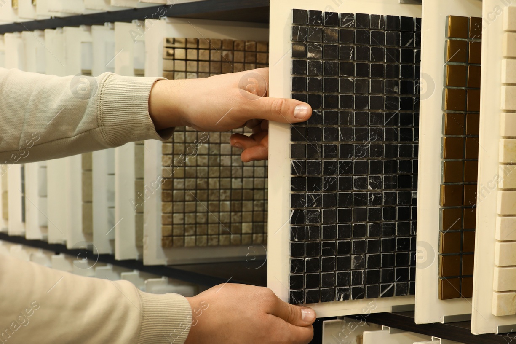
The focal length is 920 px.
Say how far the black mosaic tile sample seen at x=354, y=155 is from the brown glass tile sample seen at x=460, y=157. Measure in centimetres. ~11.1 centimeters
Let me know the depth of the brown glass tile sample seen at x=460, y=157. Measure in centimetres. ~95.6 centimeters
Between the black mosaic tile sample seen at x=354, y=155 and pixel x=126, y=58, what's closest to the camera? The black mosaic tile sample seen at x=354, y=155
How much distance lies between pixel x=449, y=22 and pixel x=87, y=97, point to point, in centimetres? ~44.0 centimeters
